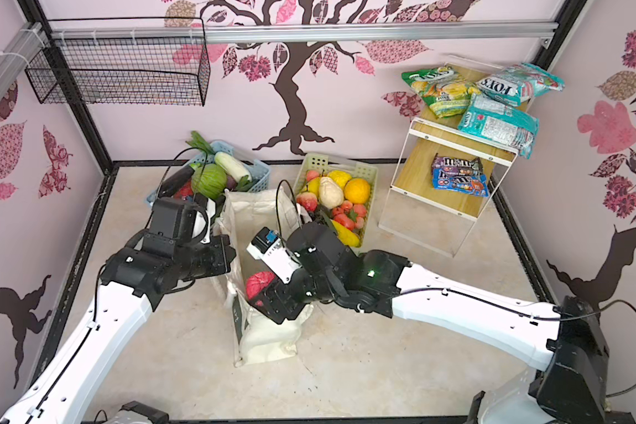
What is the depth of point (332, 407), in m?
0.807
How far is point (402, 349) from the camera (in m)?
0.880
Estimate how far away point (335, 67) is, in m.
1.046
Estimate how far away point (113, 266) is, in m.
0.522
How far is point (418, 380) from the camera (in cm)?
83.9
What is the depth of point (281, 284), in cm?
65.0
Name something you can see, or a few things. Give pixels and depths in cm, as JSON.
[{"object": "white daikon radish", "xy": [237, 169], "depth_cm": 115.3}, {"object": "green yellow snack bag", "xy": [444, 91], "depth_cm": 86.1}, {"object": "white wooden shelf rack", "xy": [467, 134], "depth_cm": 78.2}, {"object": "teal white snack bag", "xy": [519, 84], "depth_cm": 83.5}]
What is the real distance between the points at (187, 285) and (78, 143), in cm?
68.2
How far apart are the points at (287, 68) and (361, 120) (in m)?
0.277
